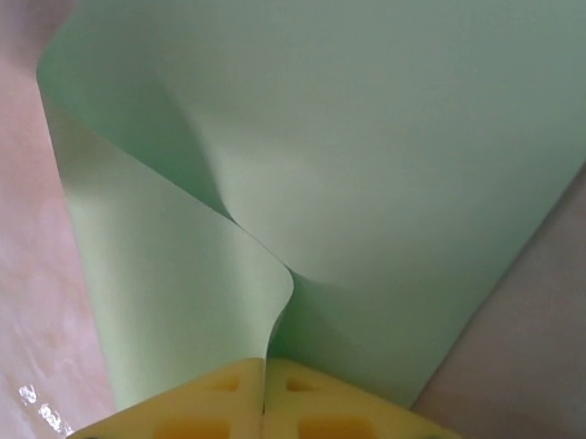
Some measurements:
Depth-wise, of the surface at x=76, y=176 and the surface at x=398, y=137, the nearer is the surface at x=398, y=137.
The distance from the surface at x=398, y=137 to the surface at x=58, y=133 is 0.084 m.
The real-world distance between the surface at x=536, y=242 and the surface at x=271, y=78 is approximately 0.048 m.
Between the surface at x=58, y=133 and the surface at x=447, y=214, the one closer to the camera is the surface at x=447, y=214.
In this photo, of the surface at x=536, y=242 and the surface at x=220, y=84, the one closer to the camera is the surface at x=536, y=242.
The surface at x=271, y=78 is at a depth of 0.086 m.
